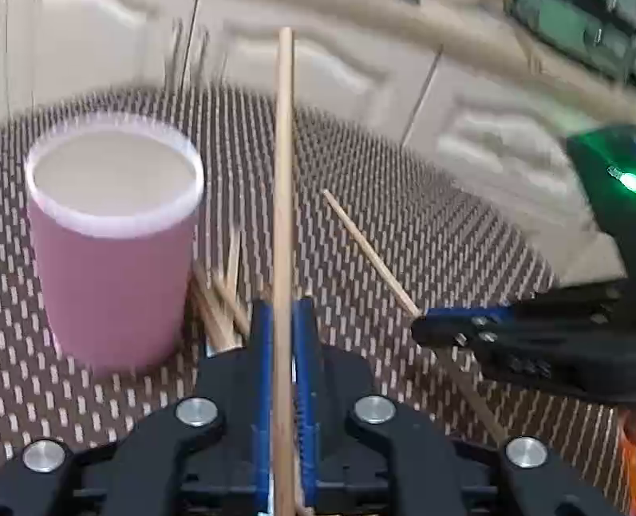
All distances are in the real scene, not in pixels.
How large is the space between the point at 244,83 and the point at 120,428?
669 mm

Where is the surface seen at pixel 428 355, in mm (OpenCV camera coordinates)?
(74, 66, 318)

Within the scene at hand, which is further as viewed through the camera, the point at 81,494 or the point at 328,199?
the point at 328,199

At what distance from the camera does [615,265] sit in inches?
37.33

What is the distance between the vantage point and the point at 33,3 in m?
0.69

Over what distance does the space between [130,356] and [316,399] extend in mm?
175

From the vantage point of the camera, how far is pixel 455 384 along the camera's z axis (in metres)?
0.30

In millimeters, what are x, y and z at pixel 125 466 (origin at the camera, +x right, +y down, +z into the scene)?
(-29, 34, 68)

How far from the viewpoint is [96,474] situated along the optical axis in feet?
0.24

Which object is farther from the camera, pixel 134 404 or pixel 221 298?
pixel 221 298

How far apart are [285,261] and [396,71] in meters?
0.68

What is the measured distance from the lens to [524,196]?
0.86 metres

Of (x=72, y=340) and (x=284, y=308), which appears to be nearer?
(x=284, y=308)

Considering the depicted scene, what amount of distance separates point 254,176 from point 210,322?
0.16 meters

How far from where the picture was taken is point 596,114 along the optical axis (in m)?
0.73

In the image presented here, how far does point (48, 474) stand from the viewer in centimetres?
6.2

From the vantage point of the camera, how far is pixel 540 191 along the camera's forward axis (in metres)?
0.85

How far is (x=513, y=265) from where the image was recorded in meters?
0.41

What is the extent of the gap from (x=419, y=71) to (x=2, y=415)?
2.373 feet

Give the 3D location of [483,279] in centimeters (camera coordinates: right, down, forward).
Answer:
(13.6, 2.0, 38.9)

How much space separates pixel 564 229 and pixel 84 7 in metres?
1.00

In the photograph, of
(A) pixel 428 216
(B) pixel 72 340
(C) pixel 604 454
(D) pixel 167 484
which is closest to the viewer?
(D) pixel 167 484

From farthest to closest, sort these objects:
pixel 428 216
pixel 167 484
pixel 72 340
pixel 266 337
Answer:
pixel 428 216, pixel 72 340, pixel 266 337, pixel 167 484
